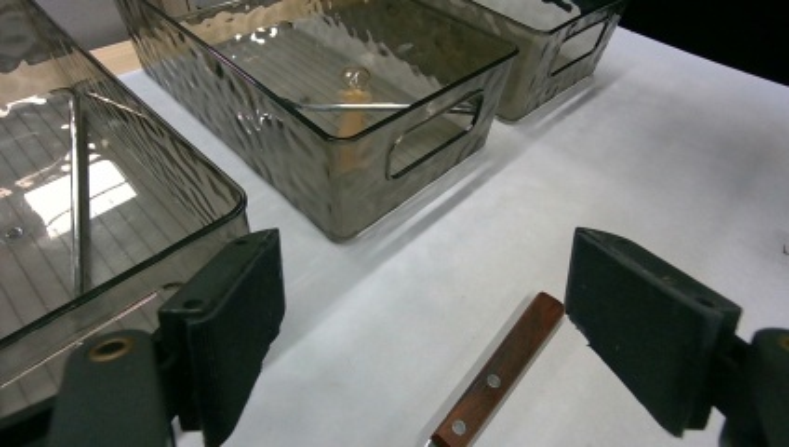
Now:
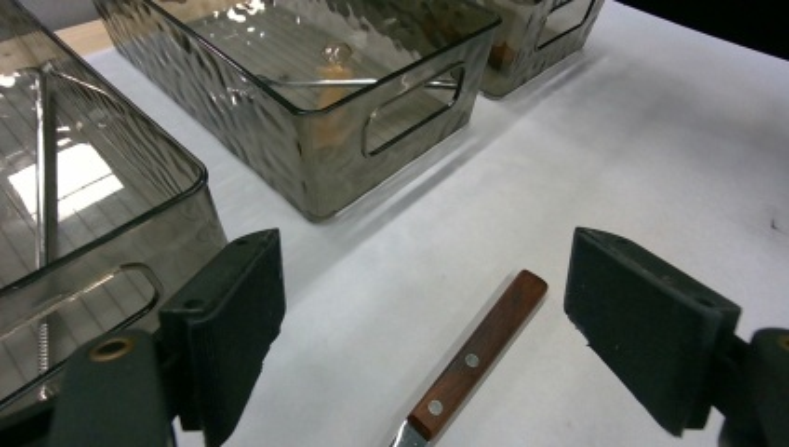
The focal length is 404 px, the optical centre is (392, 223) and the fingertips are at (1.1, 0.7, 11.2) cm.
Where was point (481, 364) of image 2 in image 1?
[501, 384]
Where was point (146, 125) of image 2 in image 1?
[186, 150]
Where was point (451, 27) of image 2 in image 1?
[467, 53]
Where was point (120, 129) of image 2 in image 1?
[154, 151]
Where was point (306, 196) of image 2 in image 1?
[330, 217]
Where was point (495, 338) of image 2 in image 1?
[515, 359]
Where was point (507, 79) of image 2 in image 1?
[520, 103]
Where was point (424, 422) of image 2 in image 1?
[448, 441]
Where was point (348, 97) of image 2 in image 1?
[376, 125]
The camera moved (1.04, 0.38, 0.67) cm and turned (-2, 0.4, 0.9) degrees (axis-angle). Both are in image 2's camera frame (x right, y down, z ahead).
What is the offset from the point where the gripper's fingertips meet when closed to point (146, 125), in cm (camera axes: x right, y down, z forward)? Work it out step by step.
Same point in image 1: (186, 150)
Lens distortion: small
Without the rotation = (186, 150) rotated by (2, -0.4, -0.9) degrees = (180, 138)
Shift in x = 180 - 146 = 34 px
Pixels from centre = 180 - 392 = -212 px
Depth = (focal length * move right - pixels from centre * move ahead) / shift = (404 * 1.04 - (-212) * 0.67) / 34 = (420.16 - (-142.04)) / 34 = 562.2 / 34 = 16.5 cm
Right of the camera ≈ -10.2 cm
Down from the camera ≈ -4.0 cm
From the fingertips = (right, down, depth) - fingertips = (-10.2, -4.0, 16.5) - (1.1, 0.7, 11.2) = (-11.3, -4.7, 5.3) cm
Between the fingers? no
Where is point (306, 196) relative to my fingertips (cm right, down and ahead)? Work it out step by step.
Same point in image 1: (330, 217)
Lens distortion: small
Without the rotation = (330, 217) rotated by (2, -0.4, -0.9) degrees = (327, 204)
Shift in x = 327 - 306 = 21 px
Pixels from centre = 327 - 392 = -65 px
Depth = (focal length * move right - pixels from centre * move ahead) / shift = (404 * 1.04 - (-65) * 0.67) / 21 = (420.16 - (-43.55)) / 21 = 463.71 / 21 = 22.1 cm
Right of the camera = (x - centre x) * depth / focal length = (306 - 392) * 22.1 / 404 = -4.7 cm
Down from the camera = (y - centre y) * depth / focal length = (196 - 223) * 22.1 / 404 = -1.5 cm
From the fingertips = (right, down, depth) - fingertips = (-4.7, -1.5, 22.1) - (1.1, 0.7, 11.2) = (-5.8, -2.2, 10.9) cm
Between the fingers? no
